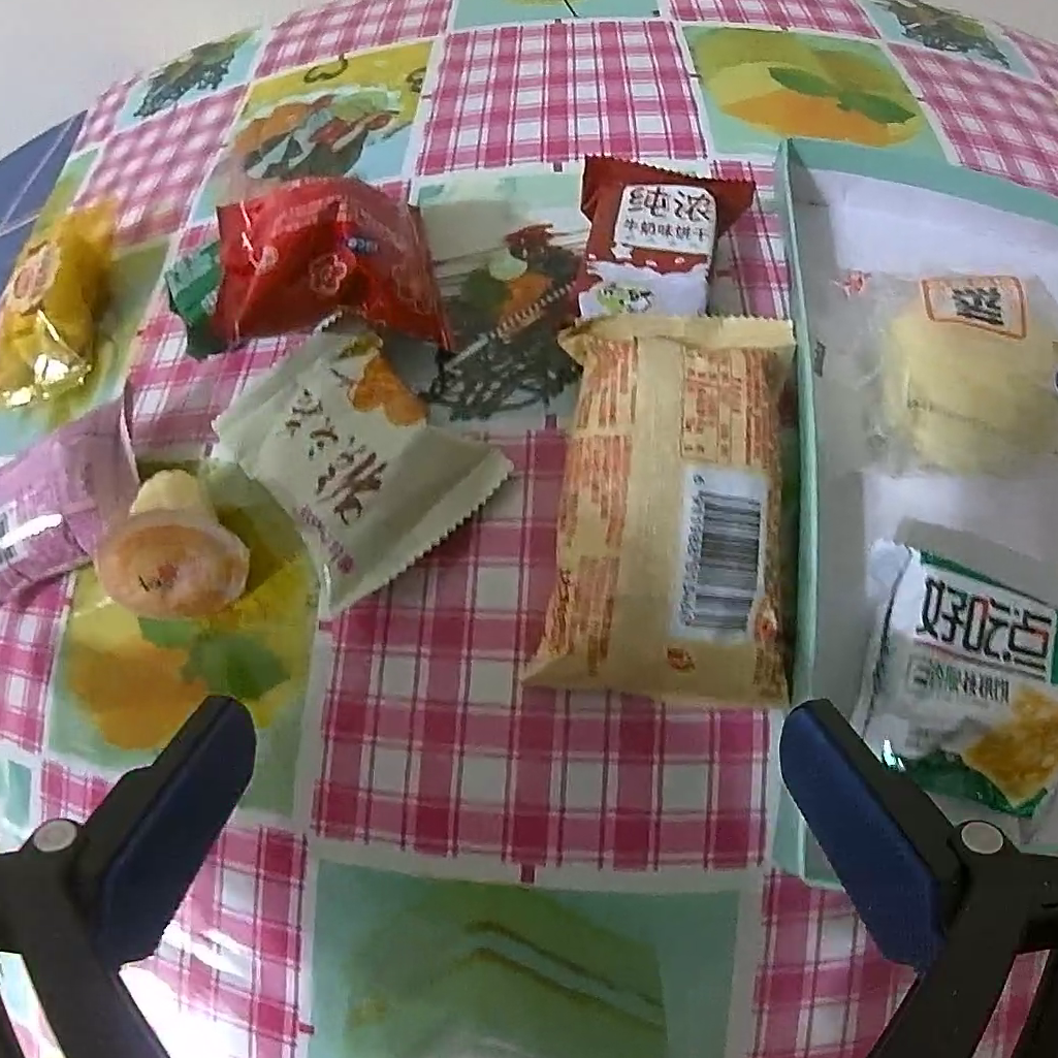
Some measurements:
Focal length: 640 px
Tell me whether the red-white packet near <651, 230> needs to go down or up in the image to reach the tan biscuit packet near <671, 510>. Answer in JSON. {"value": "down"}
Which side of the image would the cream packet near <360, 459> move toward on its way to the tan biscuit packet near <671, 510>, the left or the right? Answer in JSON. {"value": "right"}
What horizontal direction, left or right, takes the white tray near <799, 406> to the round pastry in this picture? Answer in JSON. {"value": "left"}
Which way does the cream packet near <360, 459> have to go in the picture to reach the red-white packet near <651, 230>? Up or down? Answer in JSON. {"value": "up"}
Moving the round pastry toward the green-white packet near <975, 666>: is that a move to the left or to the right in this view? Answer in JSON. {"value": "right"}
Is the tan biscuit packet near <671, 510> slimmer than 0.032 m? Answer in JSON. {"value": false}
